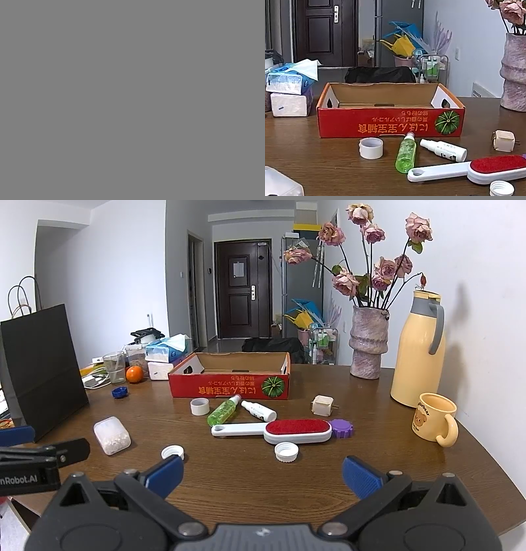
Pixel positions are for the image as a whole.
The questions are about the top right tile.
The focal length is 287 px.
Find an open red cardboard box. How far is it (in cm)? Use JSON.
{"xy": [390, 116], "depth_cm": 62.0}
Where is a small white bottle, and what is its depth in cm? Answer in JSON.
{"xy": [443, 149], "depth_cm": 54.7}
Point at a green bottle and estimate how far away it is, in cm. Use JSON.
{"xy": [405, 150], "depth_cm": 52.0}
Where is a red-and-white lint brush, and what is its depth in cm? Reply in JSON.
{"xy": [475, 169], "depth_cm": 46.5}
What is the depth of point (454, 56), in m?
2.21
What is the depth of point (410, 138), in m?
0.58
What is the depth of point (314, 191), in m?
0.45
